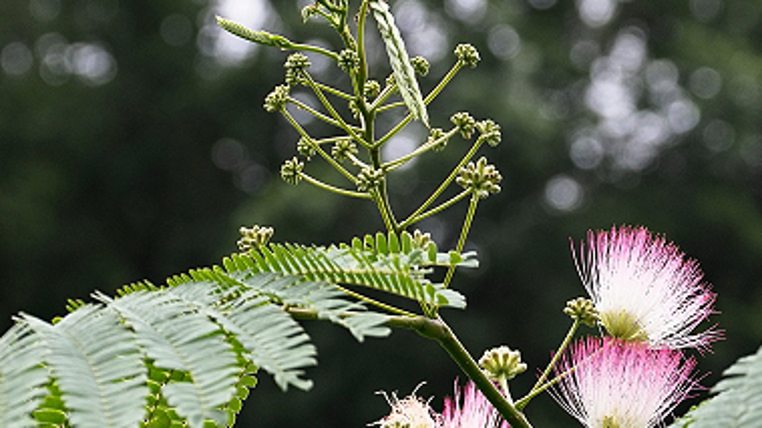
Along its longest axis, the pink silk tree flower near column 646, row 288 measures 2 in.
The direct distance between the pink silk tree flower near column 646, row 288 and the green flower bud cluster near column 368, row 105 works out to 4 in.
